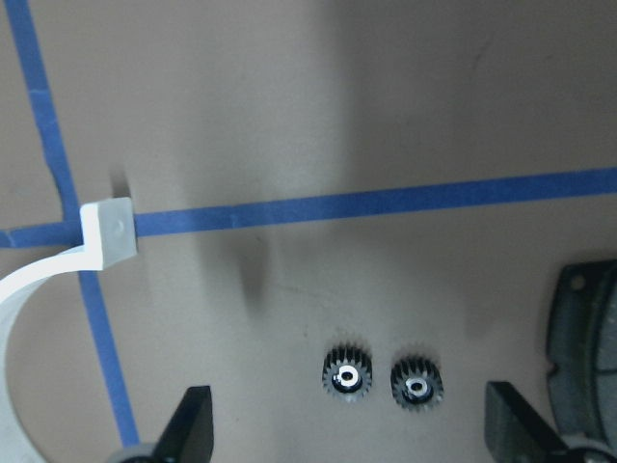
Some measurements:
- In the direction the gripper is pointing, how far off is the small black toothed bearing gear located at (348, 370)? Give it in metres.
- Roughly 0.047 metres
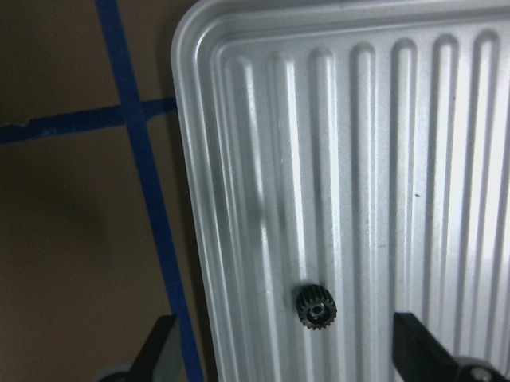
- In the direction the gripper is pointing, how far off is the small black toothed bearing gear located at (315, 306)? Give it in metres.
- Roughly 0.045 metres
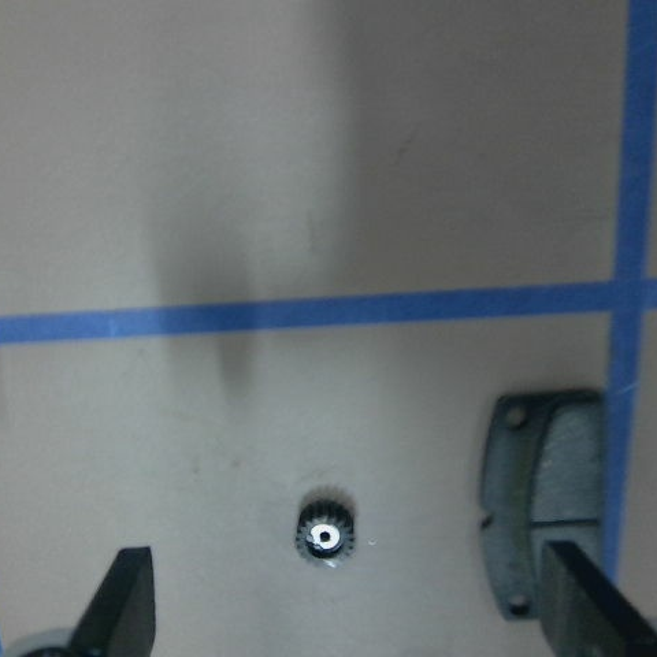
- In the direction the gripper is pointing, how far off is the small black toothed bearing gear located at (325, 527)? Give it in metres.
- Roughly 0.078 metres
